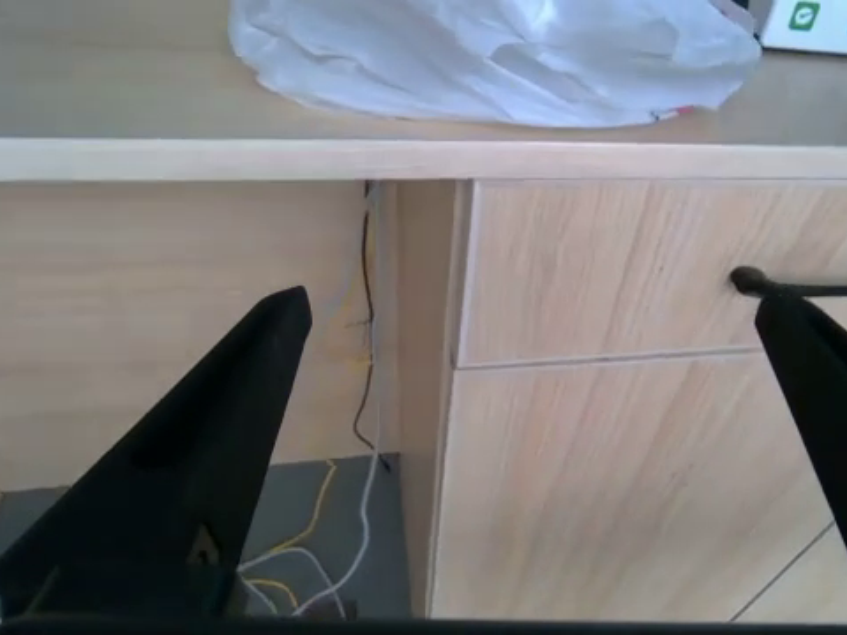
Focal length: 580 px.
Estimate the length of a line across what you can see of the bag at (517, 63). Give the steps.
Physical size ≈ 24.5 cm
Opposite edges: (247, 63), (754, 63)
Apparent size = 754 − 247 = 507 px
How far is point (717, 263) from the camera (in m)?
0.320
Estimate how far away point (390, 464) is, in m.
1.172
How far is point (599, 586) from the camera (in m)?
0.638
